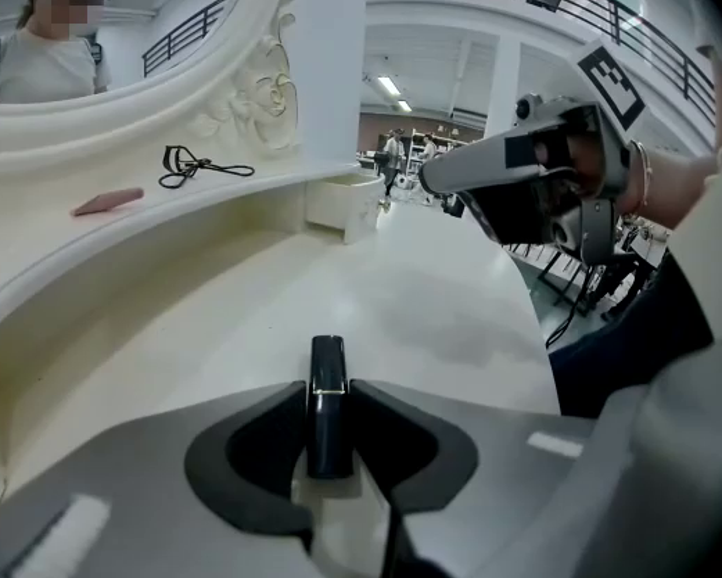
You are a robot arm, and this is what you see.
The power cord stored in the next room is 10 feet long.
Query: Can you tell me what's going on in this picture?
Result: A gripper with dark jaws holds a small, shiny black tube over a cream vanity table with a mirror, while another gripper device is held at the right.
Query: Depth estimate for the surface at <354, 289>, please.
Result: Approx. 19.8 centimeters
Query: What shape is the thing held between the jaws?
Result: A slim, upright tube
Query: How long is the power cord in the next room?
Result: 10 feet
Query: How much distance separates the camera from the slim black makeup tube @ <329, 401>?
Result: Approx. 10.1 centimeters
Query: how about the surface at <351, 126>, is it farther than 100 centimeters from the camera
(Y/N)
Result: N
